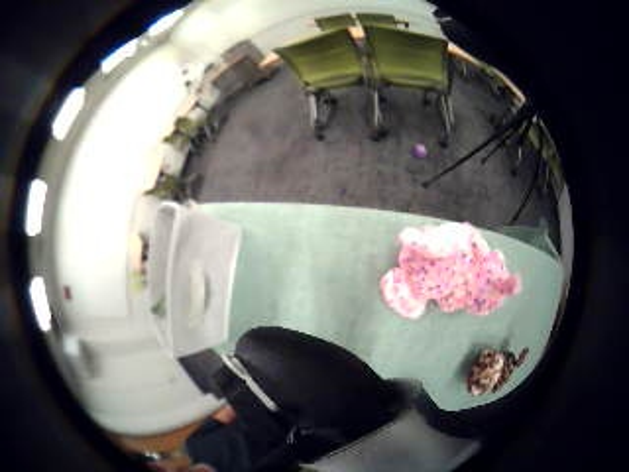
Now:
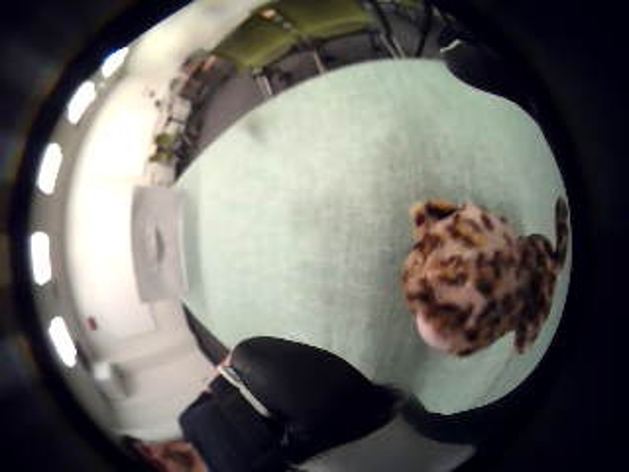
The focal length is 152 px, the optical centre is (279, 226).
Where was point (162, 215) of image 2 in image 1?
[214, 260]
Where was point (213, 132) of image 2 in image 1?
[236, 134]
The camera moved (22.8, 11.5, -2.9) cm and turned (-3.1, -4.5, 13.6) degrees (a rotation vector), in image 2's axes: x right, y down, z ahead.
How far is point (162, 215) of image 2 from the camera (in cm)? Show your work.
Same point in image 1: (214, 260)
Lens distortion: too large to triangulate
Depth ≈ 35.5 cm
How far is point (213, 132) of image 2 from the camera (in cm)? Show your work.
Same point in image 1: (236, 134)
Lens distortion: too large to triangulate
Depth ≈ 179.6 cm
